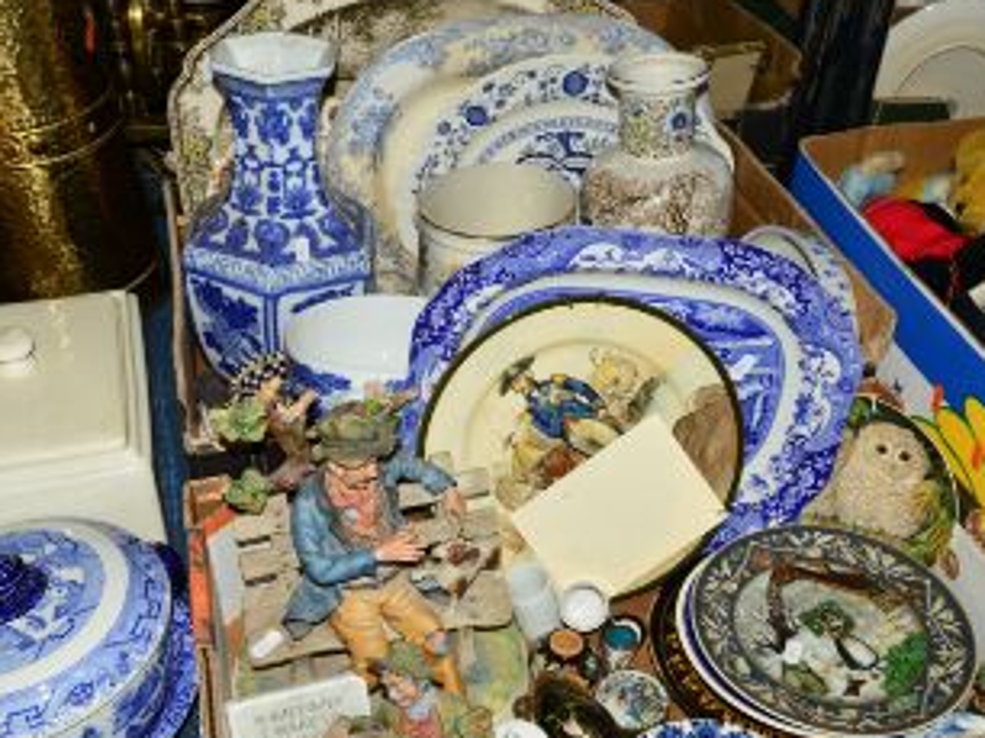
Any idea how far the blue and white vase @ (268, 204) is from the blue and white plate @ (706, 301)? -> 41.8 centimeters
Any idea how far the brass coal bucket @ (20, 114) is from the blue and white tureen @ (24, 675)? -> 66.8 centimeters
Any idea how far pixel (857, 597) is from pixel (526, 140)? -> 55.8 centimeters
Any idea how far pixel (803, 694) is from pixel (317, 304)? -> 56.9 centimeters
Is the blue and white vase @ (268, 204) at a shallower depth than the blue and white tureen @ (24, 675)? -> no
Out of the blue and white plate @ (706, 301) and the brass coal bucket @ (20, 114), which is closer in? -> the blue and white plate
